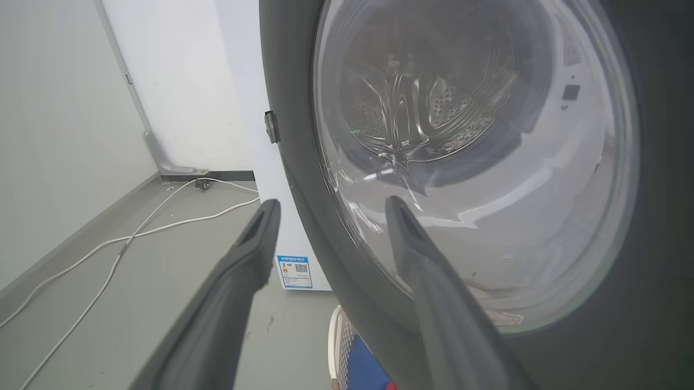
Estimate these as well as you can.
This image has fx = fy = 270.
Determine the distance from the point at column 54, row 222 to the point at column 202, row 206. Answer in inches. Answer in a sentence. The distance of the point at column 54, row 222 from the point at column 202, row 206 is about 16.7 inches.
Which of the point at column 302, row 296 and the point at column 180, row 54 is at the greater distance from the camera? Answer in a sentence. Of the two, the point at column 302, row 296 and the point at column 180, row 54, the farther is the point at column 180, row 54.
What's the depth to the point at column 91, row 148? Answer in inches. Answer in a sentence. The distance from the camera to the point at column 91, row 148 is 33.7 inches.
